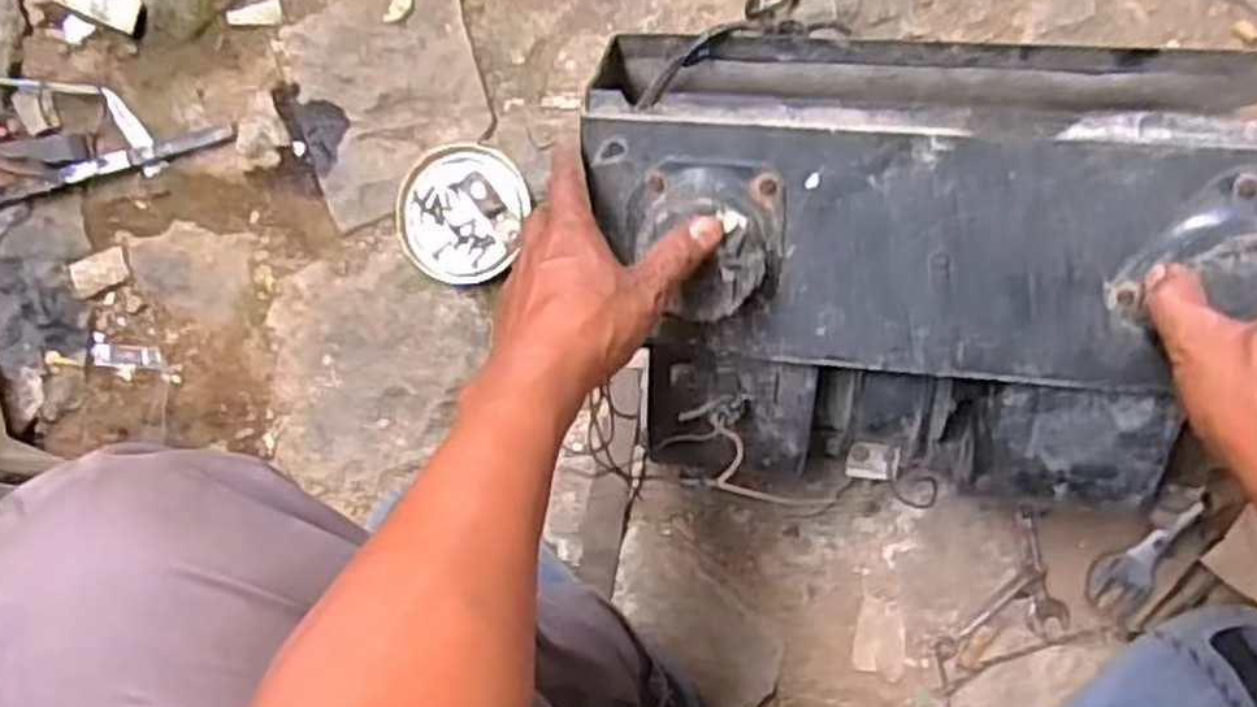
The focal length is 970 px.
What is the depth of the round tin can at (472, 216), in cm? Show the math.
Edge pixels: (462, 143), (462, 290)
Physical span ≈ 11.5 cm
Apparent span = 290 - 143 = 147 px
Distance = focal length * physical span / apparent span = 970 * 11.5 / 147 = 75.9 cm
